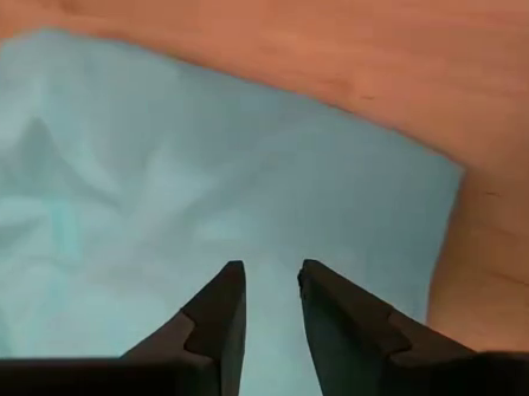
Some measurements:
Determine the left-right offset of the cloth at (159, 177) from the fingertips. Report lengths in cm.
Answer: 5.8 to the left
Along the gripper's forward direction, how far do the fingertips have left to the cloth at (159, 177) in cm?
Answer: 12.2
